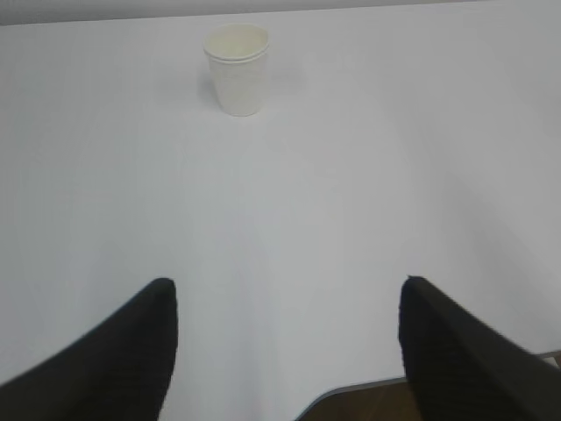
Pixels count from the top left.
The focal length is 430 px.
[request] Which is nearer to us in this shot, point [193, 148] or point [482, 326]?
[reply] point [482, 326]
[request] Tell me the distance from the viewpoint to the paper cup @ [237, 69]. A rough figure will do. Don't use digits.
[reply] four hundred sixty-six millimetres
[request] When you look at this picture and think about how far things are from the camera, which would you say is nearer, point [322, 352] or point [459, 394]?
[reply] point [459, 394]
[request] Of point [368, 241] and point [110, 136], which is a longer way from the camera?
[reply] point [110, 136]
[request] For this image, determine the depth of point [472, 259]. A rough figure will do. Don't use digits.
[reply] three hundred ninety-eight millimetres
